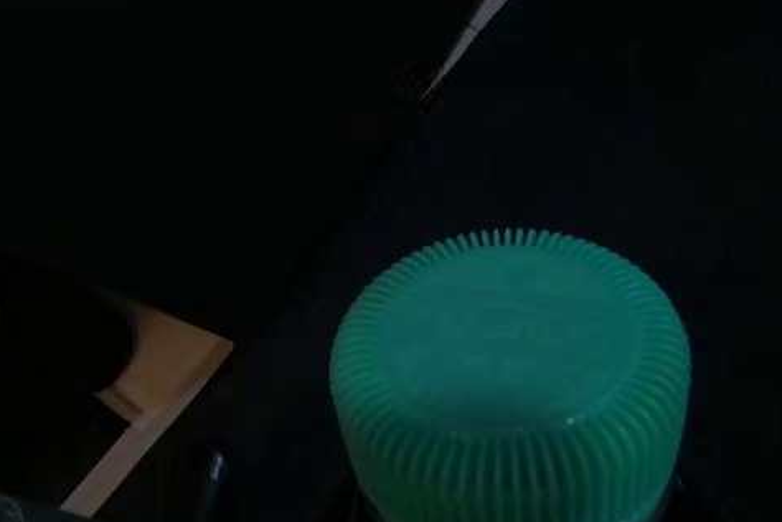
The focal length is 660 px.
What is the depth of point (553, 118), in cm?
65.4
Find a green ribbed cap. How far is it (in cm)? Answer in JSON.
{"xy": [512, 365], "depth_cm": 6.3}
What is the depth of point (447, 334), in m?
0.07
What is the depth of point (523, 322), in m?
0.07
